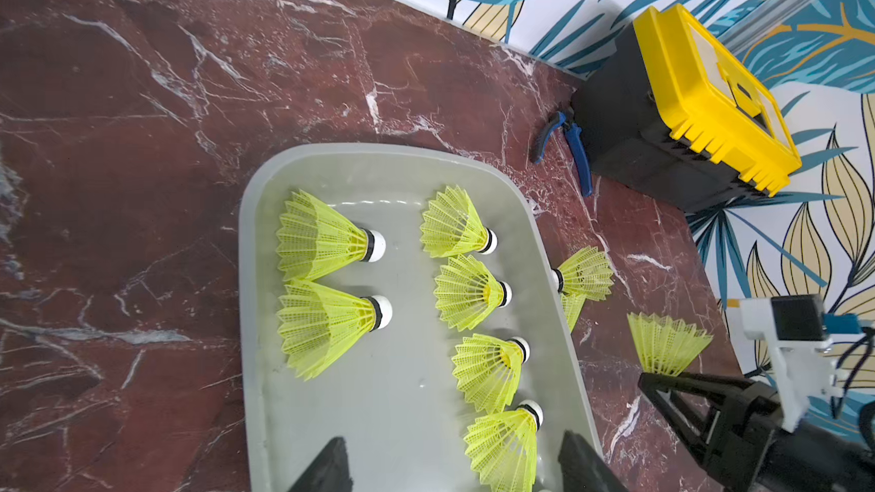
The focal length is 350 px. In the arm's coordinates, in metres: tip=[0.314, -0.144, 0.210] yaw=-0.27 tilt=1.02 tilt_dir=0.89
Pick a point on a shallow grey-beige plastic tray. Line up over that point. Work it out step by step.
Shallow grey-beige plastic tray: pixel (385, 399)
Where the gripper would land: (305, 432)
Gap right in the image ≈ 0.057 m
Gap up in the image ≈ 0.021 m
Image right, in the arm's axes = (cos(yaw), sin(yaw)) = (cos(-0.27), sin(-0.27)) = (0.964, -0.267)
Image up, in the arm's axes = (-sin(yaw), cos(yaw)) = (0.267, 0.964)
Move = gap right · image right + gap up · image up = 0.057 · (0.964, -0.267) + 0.021 · (0.267, 0.964) = (0.061, 0.005) m
New position = tip + move = (0.314, -0.144) + (0.061, 0.005) = (0.375, -0.139) m
Distance to move = √(0.061² + 0.005²) = 0.061 m
Lined up before moving (within 0.02 m)? 0.061 ≥ 0.02, so no
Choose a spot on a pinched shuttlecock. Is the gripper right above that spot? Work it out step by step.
Pinched shuttlecock: pixel (320, 241)
Where the gripper would land: (305, 432)
Gap right in the image ≈ -0.021 m, after correcting for the viewing angle (in raw pixels, the point is right of the landing spot)
Gap up in the image ≈ 0.109 m
Image right, in the arm's axes = (cos(yaw), sin(yaw)) = (cos(-0.27), sin(-0.27)) = (0.964, -0.267)
Image up, in the arm's axes = (-sin(yaw), cos(yaw)) = (0.267, 0.964)
Move = gap right · image right + gap up · image up = -0.021 · (0.964, -0.267) + 0.109 · (0.267, 0.964) = (0.009, 0.111) m
New position = tip + move = (0.314, -0.144) + (0.009, 0.111) = (0.323, -0.033) m
Distance to move = √(0.009² + 0.111²) = 0.111 m
Lined up (within 0.02 m)? 0.111 ≥ 0.02, so no
